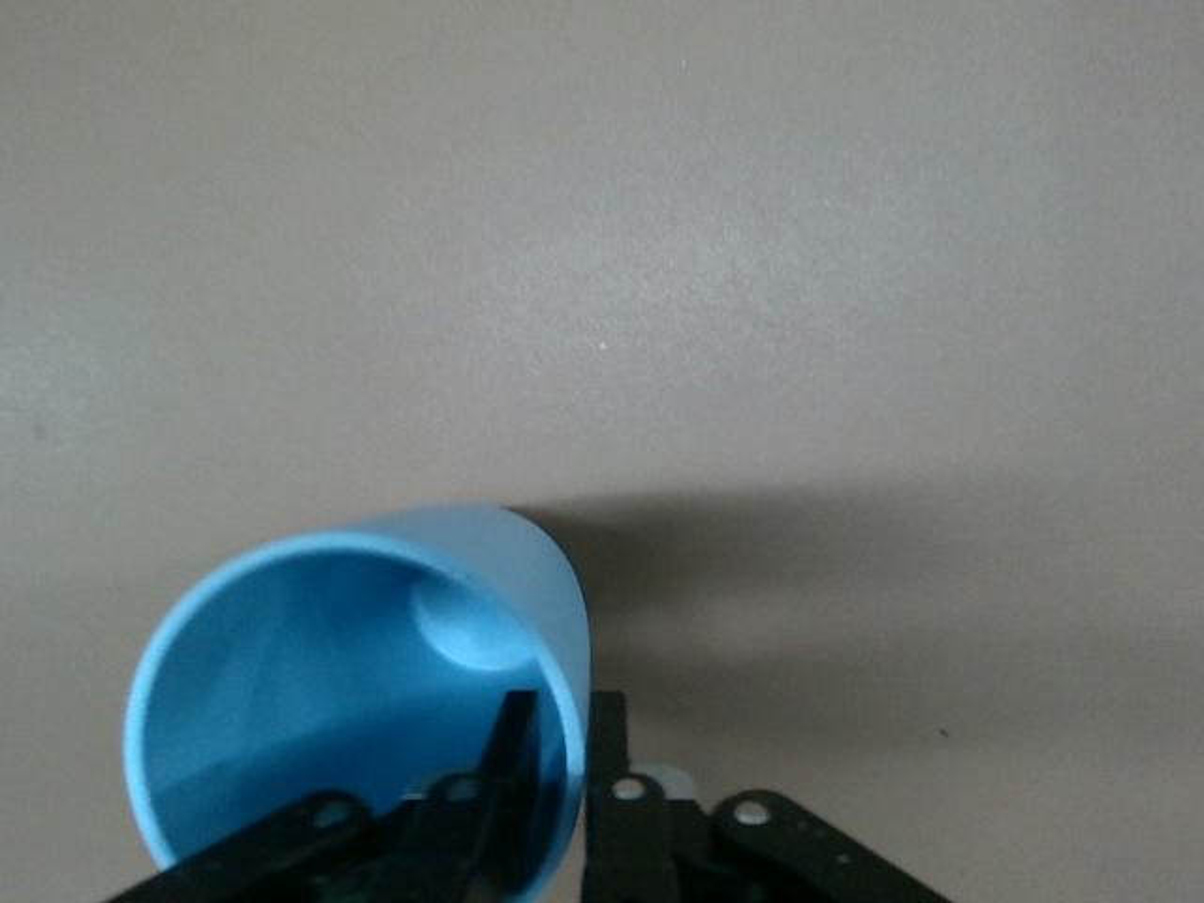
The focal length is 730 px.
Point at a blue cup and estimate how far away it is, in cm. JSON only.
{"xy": [348, 659], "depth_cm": 18.8}
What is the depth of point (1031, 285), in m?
0.20
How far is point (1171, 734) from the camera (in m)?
0.21
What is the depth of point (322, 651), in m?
0.18
